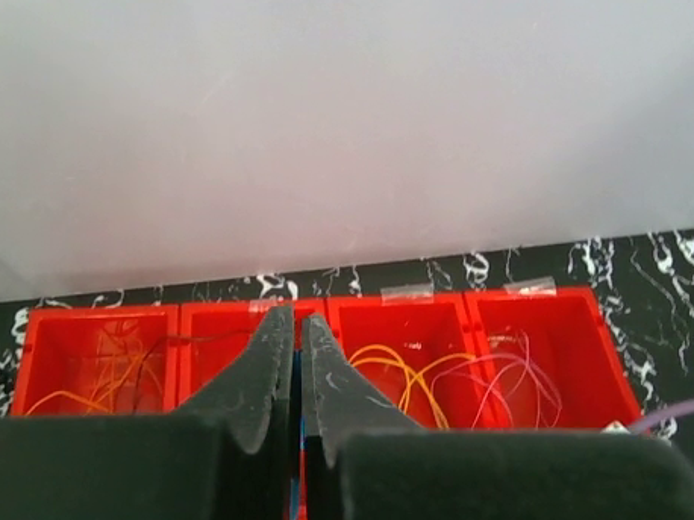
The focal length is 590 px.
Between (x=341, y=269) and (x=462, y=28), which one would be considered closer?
(x=462, y=28)

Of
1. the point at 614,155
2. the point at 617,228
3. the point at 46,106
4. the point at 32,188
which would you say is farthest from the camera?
the point at 617,228

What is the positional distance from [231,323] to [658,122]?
40.3 centimetres

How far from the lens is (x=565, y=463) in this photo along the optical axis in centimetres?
3.4

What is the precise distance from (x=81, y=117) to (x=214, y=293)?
9.57 inches

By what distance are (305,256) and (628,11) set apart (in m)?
0.34

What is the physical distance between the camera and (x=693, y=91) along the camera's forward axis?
493mm

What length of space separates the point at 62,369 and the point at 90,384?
0.088ft

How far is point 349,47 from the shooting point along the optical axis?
37.7cm

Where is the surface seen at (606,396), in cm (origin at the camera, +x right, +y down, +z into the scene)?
(21.7, 11.4, 50.9)

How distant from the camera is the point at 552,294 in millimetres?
529

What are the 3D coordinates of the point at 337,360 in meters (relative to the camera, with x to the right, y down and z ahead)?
(-0.002, 0.018, 0.107)

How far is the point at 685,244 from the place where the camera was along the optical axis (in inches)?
27.12

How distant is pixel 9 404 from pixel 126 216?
7.78 inches

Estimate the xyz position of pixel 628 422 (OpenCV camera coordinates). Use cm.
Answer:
(22.4, 13.0, 48.6)

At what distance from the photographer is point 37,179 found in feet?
1.36

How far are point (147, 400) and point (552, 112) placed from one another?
413 mm

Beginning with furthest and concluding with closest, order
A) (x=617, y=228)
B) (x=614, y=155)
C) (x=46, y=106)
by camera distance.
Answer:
(x=617, y=228), (x=614, y=155), (x=46, y=106)

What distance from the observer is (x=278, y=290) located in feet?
1.93

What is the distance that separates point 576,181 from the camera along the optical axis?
1.864ft

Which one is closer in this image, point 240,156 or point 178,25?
point 178,25

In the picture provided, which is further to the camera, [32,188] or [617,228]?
[617,228]

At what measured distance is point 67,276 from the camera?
1.730 feet
